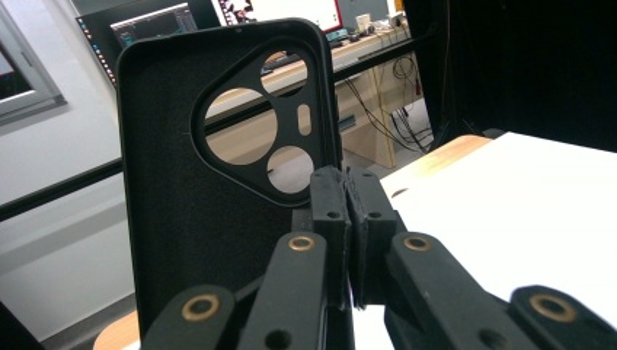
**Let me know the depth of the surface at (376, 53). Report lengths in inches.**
51.6 inches

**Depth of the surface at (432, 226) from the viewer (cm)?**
45.4 centimetres

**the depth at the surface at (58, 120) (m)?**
1.136 metres

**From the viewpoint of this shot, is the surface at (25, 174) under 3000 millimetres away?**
Yes

